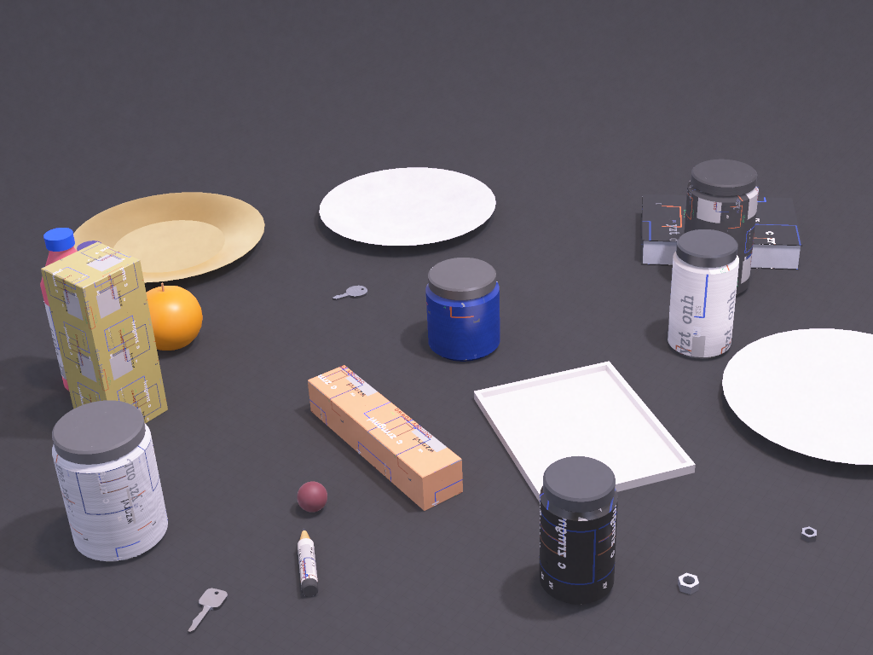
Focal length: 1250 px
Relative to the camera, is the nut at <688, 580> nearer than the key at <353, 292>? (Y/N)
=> Y
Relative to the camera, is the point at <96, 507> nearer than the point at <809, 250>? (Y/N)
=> Y
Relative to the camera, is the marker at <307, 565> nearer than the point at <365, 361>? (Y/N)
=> Y
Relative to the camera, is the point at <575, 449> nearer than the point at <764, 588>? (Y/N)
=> N
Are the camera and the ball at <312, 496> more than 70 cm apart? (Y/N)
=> Y
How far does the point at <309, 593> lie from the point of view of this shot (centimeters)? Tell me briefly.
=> Somewhere near 110.3 cm.
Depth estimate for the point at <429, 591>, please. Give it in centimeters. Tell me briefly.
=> 110.6 cm or so.
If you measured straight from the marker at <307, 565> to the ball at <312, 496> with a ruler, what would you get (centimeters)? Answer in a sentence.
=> It comes to 8.6 cm.
